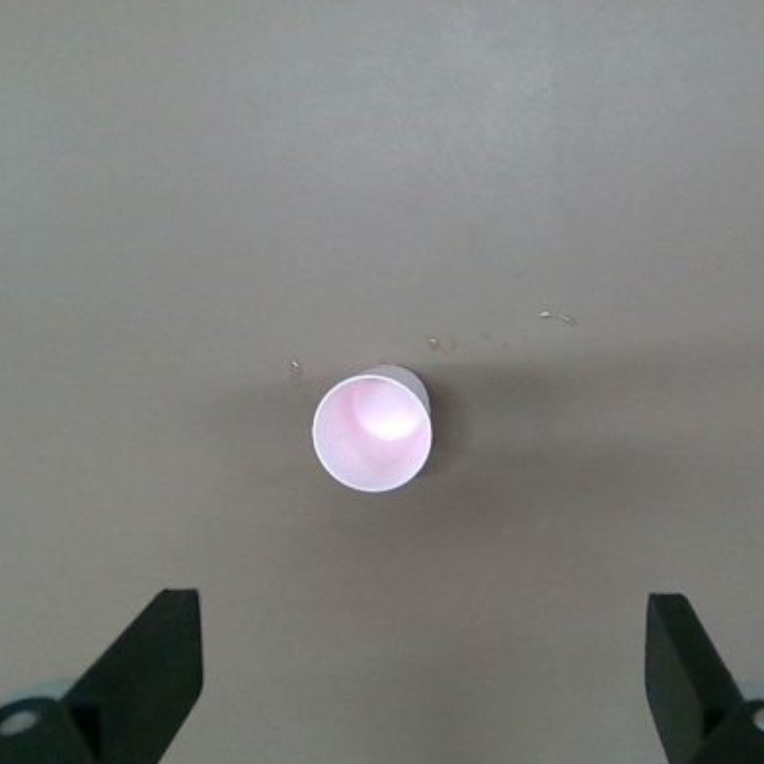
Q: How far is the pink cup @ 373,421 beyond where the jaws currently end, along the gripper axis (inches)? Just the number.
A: 14.8
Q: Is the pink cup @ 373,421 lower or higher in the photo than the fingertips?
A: higher
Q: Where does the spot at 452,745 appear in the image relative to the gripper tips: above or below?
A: below
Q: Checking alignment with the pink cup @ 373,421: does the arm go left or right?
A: left
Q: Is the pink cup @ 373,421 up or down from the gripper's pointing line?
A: down
